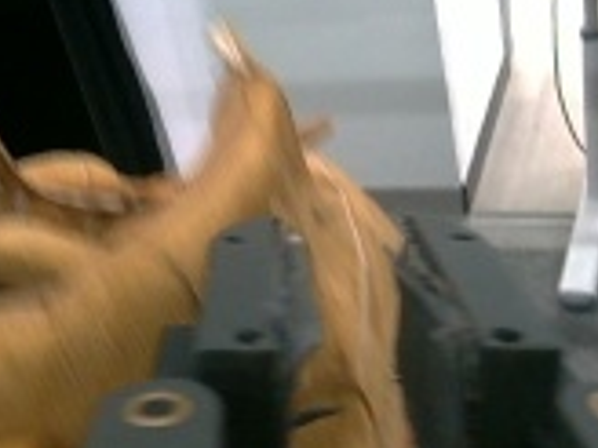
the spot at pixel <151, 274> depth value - 0.12 m
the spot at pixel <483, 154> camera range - 1.94 m
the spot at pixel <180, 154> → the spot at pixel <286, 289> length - 1.94 m
